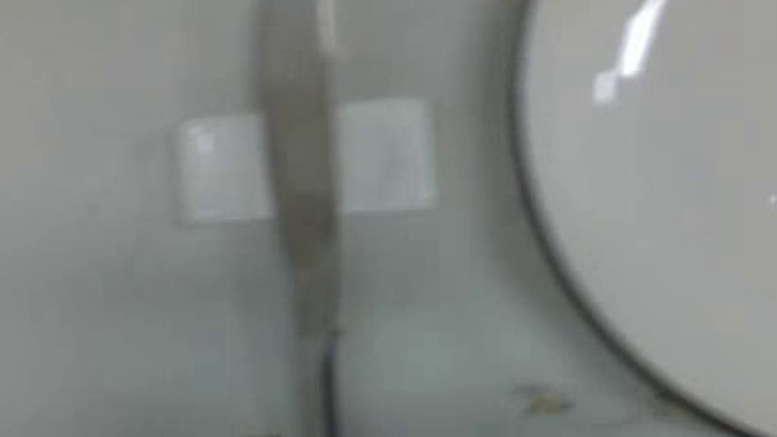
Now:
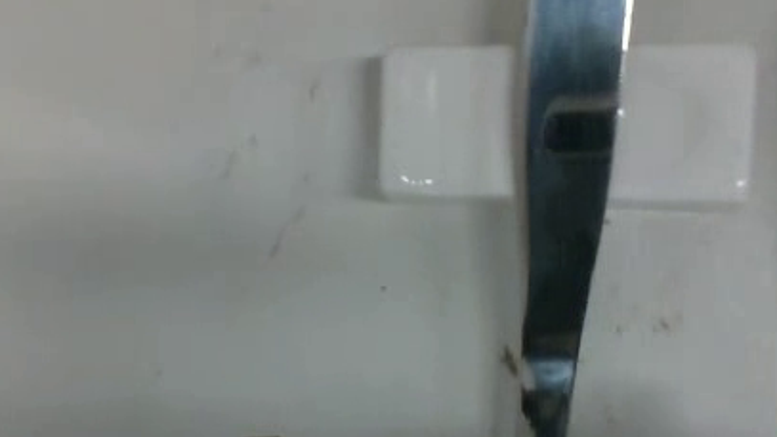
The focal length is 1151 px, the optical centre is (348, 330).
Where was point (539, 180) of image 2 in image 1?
[289, 206]
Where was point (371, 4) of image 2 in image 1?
[175, 86]
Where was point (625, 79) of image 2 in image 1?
[336, 128]
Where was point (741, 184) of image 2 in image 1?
[430, 194]
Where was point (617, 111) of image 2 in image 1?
[335, 153]
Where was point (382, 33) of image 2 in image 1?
[185, 106]
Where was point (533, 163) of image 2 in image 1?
[284, 194]
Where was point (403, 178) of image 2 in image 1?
[201, 211]
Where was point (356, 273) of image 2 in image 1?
[183, 283]
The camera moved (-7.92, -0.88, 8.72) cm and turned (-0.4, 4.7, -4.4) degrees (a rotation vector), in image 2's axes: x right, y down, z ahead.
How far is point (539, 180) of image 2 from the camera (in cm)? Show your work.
In image 1: (289, 206)
Lens distortion: small
With the camera's turn undone = (289, 206) rotated by (0.4, -4.7, 4.4) degrees = (204, 189)
Parallax in x = 204 - 539 = -335 px
Pixels from centre = 204 - 348 = -144 px
Depth = (focal length * move right - pixels from centre * move ahead) / parallax = (1151 * (-7.92) - (-144) * 8.72) / (-335) = (-9115.92 - (-1255.68)) / (-335) = -7860.24 / (-335) = 23.5 cm
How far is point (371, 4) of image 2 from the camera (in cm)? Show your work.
In image 1: (175, 86)
Lens distortion: small
With the camera's turn undone = (175, 86) rotated by (0.4, -4.7, 4.4) degrees = (97, 57)
Parallax in x = 97 - 371 = -274 px
Pixels from centre = 97 - 348 = -251 px
Depth = (focal length * move right - pixels from centre * move ahead) / parallax = (1151 * (-7.92) - (-251) * 8.72) / (-274) = (-9115.92 - (-2188.72)) / (-274) = -6927.2 / (-274) = 25.3 cm
